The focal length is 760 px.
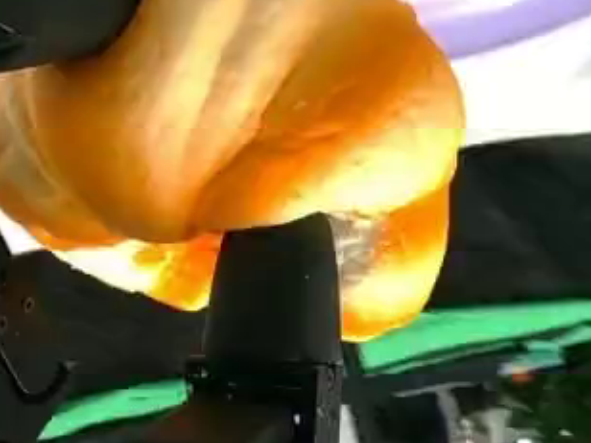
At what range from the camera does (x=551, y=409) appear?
4073 millimetres

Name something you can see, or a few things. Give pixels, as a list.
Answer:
- roll (233, 93)

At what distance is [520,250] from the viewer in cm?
78.7

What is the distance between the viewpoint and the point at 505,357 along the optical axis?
49.54 inches

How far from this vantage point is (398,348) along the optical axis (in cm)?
83.6

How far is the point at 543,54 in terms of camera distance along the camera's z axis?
419mm

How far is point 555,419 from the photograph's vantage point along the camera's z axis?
4.061 m

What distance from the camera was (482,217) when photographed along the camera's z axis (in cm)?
77.3

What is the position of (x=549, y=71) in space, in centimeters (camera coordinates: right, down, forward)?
(13.9, -8.1, 44.4)

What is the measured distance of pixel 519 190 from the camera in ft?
2.604

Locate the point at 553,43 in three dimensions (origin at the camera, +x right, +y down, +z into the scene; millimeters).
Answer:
(130, -89, 410)
